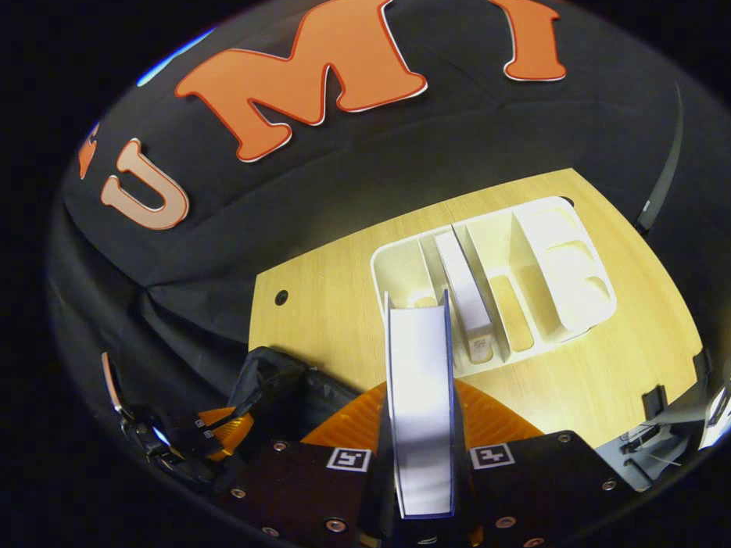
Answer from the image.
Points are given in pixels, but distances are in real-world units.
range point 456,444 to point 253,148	51.1 centimeters
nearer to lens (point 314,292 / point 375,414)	point 375,414
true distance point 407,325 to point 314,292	56.3 centimeters
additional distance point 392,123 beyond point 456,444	29.6 centimeters
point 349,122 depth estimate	35.9 centimeters
